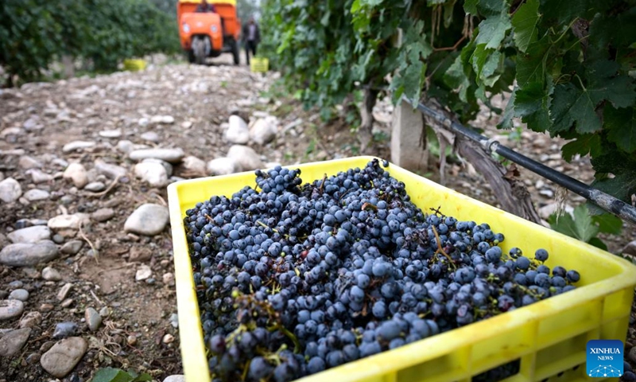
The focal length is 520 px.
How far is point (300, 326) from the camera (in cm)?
81.4
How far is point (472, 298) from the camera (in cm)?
80.5
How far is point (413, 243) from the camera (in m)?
0.936
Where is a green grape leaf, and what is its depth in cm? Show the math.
Pixel: (573, 110)
Opposite edges: (554, 90), (597, 130)
Span in pixels = √((597 − 554)² + (130 − 90)²) = 59 px
Actual span ≈ 11.0 cm
Distance = focal length × actual span ÷ span in pixels = 520 × 11.0 ÷ 59 = 96.9 cm
